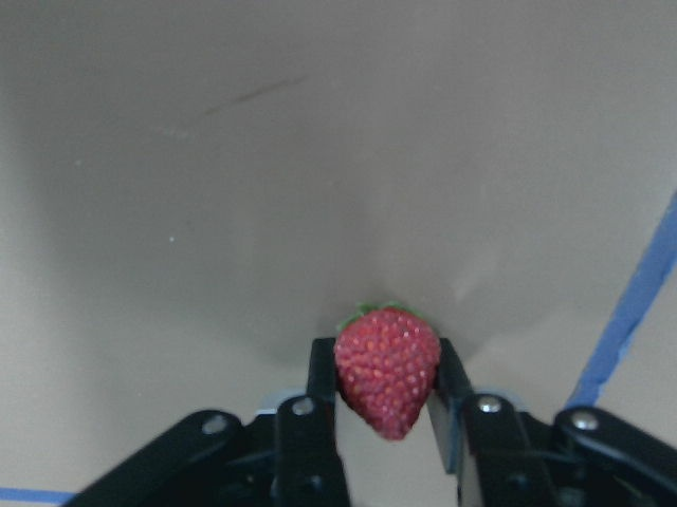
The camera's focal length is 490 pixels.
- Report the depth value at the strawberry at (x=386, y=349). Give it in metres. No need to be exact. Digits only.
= 0.13
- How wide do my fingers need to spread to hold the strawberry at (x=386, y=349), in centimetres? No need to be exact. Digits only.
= 3
